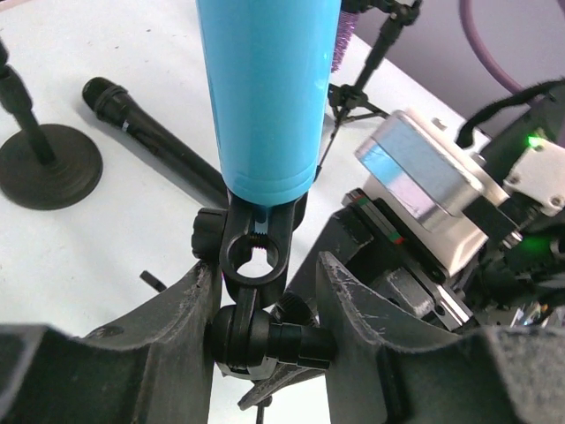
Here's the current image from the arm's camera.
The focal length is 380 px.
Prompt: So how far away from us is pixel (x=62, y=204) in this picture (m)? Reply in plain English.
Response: Pixel (x=62, y=204) has a depth from the camera of 0.416 metres.

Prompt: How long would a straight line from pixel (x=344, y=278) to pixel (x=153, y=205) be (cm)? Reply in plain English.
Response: The Euclidean distance from pixel (x=344, y=278) to pixel (x=153, y=205) measures 37.8 centimetres.

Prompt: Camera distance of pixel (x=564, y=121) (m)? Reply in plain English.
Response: Along the camera's viewing axis, pixel (x=564, y=121) is 0.163 metres out.

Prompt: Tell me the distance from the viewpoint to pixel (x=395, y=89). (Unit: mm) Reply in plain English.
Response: Pixel (x=395, y=89) appears at a camera distance of 638 millimetres.

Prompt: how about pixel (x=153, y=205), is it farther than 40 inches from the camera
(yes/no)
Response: no

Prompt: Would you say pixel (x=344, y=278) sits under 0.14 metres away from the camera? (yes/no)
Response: yes

